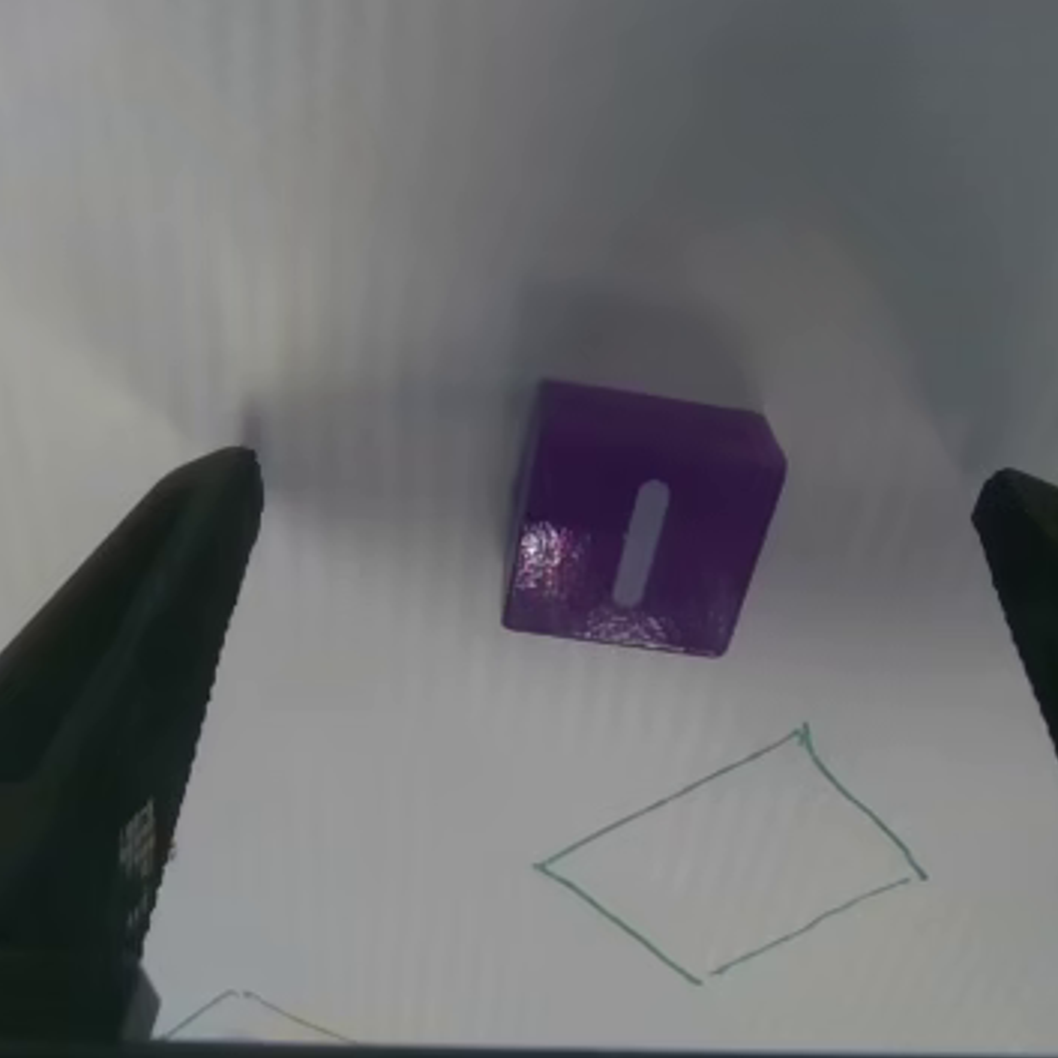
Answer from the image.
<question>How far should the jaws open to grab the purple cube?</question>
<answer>roughly 30 millimeters</answer>
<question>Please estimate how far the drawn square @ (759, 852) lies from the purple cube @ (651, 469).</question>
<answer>They're about 87 millimeters apart.</answer>
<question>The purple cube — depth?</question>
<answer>Close to 114 millimeters.</answer>
